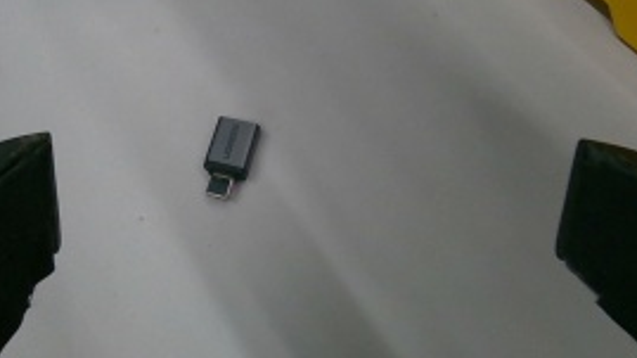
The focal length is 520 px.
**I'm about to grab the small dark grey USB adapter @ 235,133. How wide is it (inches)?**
0.6 in

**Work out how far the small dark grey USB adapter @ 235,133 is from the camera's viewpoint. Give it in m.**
0.171 m

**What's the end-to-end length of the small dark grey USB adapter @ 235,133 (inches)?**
1.0 in

